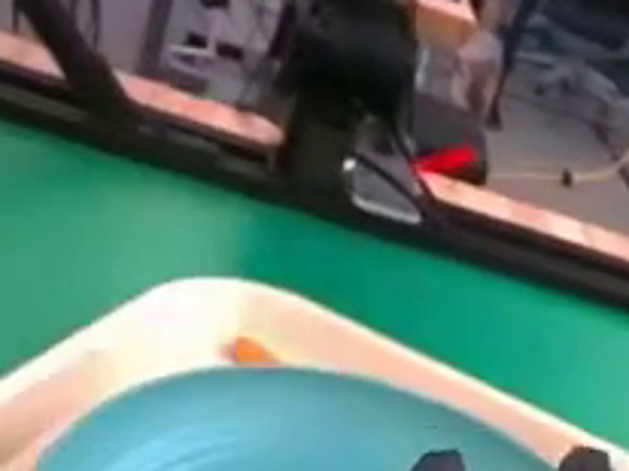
Q1. What's the camera's distance to the spot at pixel (x=360, y=22) in m? No need to be exact.
A1. 0.66 m.

Q2. What's the camera's distance to the spot at pixel (x=578, y=375) in m? No need to be exact.
A2. 0.63 m.

Q3. What's the camera's distance to the spot at pixel (x=13, y=390) in m? No need to be exact.
A3. 0.42 m.

Q4. What's the camera's distance to the spot at pixel (x=92, y=107) in m? No need to be exact.
A4. 0.74 m.

Q5. What's the camera's distance to the spot at pixel (x=484, y=454) in m? No need to be exact.
A5. 0.45 m.

Q6. What's the camera's distance to the spot at pixel (x=618, y=16) in m? No need to be exact.
A6. 4.25 m.

Q7. I'd like the distance from the camera to the spot at pixel (x=350, y=247). [m] No need to be exact.
A7. 0.70 m.

Q8. Distance from the spot at pixel (x=350, y=247) to the spot at pixel (x=484, y=454) in m? No need to be exact.
A8. 0.27 m.

